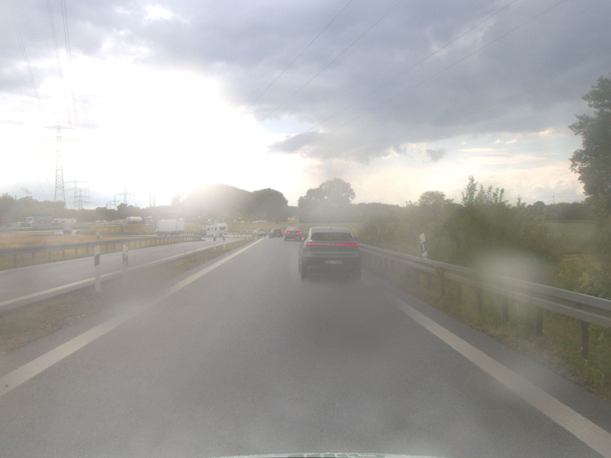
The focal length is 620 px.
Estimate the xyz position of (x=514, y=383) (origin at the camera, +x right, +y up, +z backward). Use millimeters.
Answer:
(2067, -1461, -6125)

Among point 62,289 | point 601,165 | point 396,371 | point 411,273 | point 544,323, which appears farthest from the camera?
point 601,165

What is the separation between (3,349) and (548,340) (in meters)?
7.20

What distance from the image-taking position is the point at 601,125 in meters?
79.3

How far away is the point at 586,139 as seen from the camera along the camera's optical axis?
262ft

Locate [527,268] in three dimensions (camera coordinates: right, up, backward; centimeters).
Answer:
(565, -96, -1572)

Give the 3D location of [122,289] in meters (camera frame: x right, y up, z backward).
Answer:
(-4.47, -1.39, -15.00)

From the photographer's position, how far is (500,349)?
786cm

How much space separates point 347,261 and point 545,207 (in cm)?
543

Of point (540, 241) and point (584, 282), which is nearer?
point (584, 282)

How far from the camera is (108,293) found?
47.8 feet

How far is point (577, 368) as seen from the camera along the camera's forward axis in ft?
22.3

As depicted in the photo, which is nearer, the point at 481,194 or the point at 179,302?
the point at 179,302

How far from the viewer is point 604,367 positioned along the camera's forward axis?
22.0 feet

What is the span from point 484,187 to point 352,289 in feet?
24.9

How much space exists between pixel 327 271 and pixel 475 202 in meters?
7.82

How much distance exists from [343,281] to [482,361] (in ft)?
31.9

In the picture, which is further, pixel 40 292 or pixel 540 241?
pixel 540 241

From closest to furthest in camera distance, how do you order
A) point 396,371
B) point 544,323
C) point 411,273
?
point 396,371 < point 544,323 < point 411,273

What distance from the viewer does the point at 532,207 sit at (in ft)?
56.7

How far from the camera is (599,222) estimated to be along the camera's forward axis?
32.2ft

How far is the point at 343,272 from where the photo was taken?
16872mm

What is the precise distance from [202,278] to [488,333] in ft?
36.9
